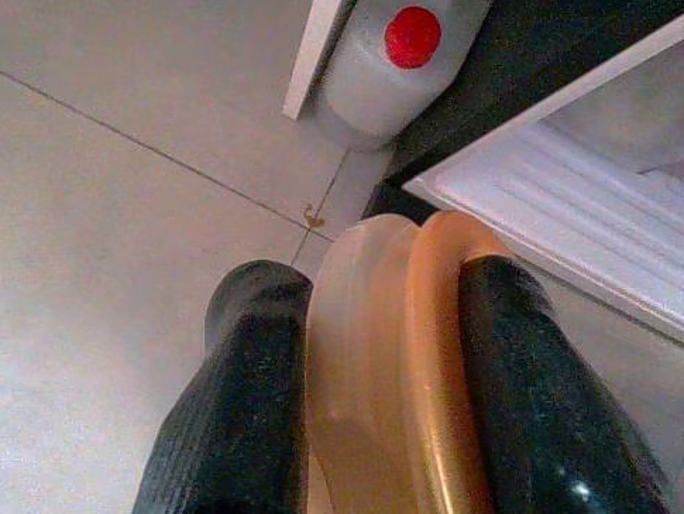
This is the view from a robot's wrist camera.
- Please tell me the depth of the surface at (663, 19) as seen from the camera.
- About 239 millimetres from the camera.
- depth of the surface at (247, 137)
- 647 millimetres from the camera.
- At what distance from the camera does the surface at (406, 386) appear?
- It's 68 millimetres away.
